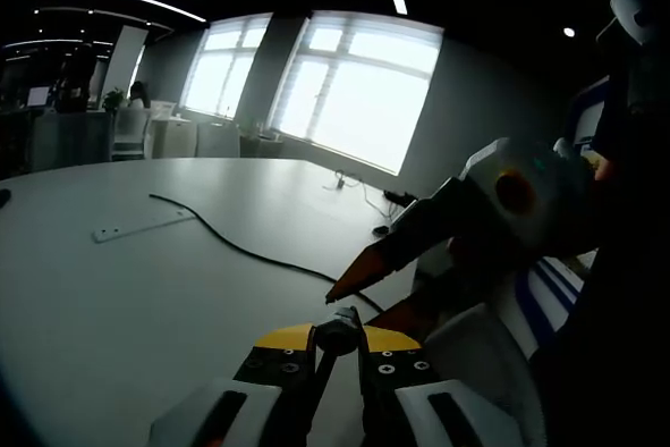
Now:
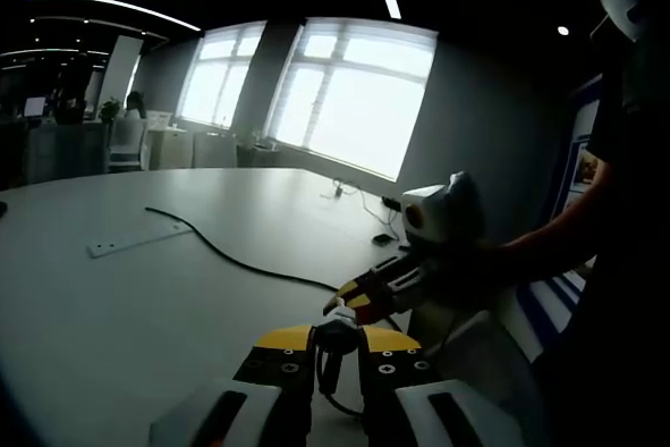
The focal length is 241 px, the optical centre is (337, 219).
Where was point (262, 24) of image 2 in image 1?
[268, 16]
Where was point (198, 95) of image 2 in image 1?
[203, 86]
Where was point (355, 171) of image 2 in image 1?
[357, 164]
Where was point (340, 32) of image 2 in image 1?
[346, 26]
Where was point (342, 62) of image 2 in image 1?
[348, 56]
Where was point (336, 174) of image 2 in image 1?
[338, 166]
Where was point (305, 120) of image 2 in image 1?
[309, 112]
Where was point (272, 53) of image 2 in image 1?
[277, 46]
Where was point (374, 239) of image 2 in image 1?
[374, 231]
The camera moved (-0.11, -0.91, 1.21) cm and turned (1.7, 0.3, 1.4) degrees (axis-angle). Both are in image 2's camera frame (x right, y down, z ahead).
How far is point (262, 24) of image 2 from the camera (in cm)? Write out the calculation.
Same point in image 1: (268, 16)
Lens distortion: too large to triangulate
Depth by eye ~ 279.1 cm
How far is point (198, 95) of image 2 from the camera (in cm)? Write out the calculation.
Same point in image 1: (203, 86)
Lens distortion: too large to triangulate
Depth by eye ~ 346.9 cm
